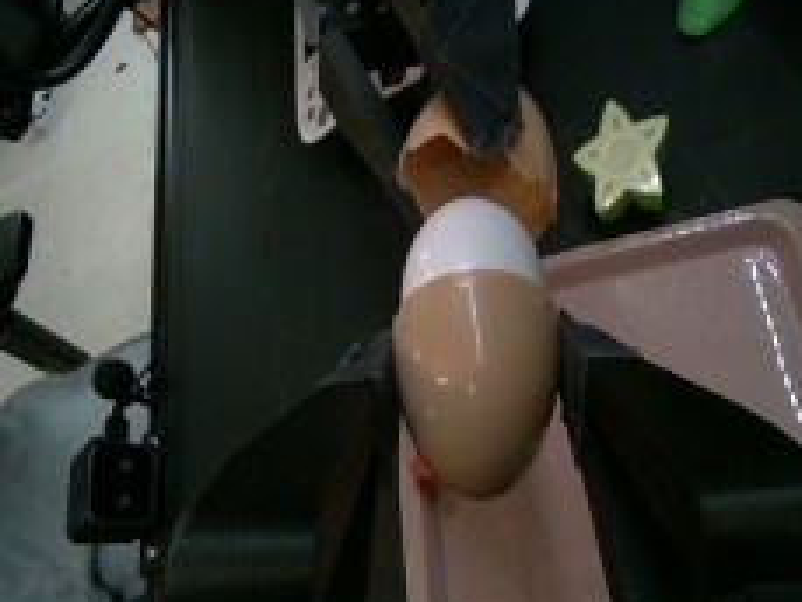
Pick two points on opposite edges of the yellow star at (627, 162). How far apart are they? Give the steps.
Actual size ~ 4.0 cm
Edges: (575, 157), (656, 165)
Size in pixels = sqrt((656 - 575)**2 + (165 - 157)**2) = 81 px
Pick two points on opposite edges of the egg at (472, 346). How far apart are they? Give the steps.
Actual size ~ 3.6 cm
Edges: (393, 346), (555, 346)
Size in pixels = 555 - 393 = 162 px
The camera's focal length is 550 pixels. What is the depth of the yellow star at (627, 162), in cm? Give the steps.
Depth = focal length * actual size / size in pixels = 550 * 4.0 / 81 = 27.2 cm
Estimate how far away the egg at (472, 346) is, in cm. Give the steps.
Depth = focal length * actual size / size in pixels = 550 * 3.6 / 162 = 12.2 cm
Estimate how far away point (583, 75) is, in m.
0.337
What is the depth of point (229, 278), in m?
0.417
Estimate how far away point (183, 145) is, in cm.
49.6
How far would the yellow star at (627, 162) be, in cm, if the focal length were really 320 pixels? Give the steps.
Depth = focal length * actual size / size in pixels = 320 * 4.0 / 81 = 15.8 cm
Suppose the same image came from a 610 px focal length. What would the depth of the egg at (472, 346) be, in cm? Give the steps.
Depth = focal length * actual size / size in pixels = 610 * 3.6 / 162 = 13.6 cm
